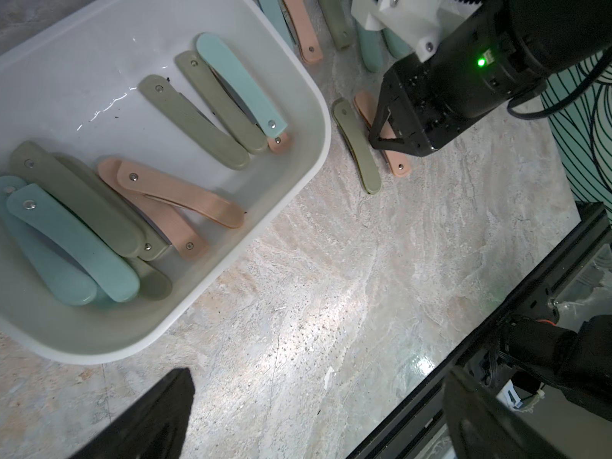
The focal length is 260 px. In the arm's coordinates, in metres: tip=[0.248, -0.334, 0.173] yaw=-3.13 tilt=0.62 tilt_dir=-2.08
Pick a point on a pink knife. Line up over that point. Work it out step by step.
Pink knife: at (396, 163)
Where the gripper would land: (258, 299)
Gap right in the picture ≈ 0.163 m
Gap up in the picture ≈ 0.140 m
Picture right, in the arm's axes = (cos(yaw), sin(yaw)) = (cos(-3.13), sin(-3.13)) = (-1.000, -0.012)
Picture up, in the arm's axes = (-sin(yaw), cos(yaw)) = (0.012, -1.000)
Move = gap right × picture right + gap up × picture up = 0.163 × (-1.000, -0.012) + 0.140 × (0.012, -1.000) = (-0.161, -0.142) m
Goal = tip + move = (0.248, -0.334) + (-0.161, -0.142) = (0.087, -0.476) m
Distance to move = √((-0.161)² + (-0.142)²) = 0.215 m
Lined up before the move (within 0.02 m)? 0.215 ≥ 0.02, so no
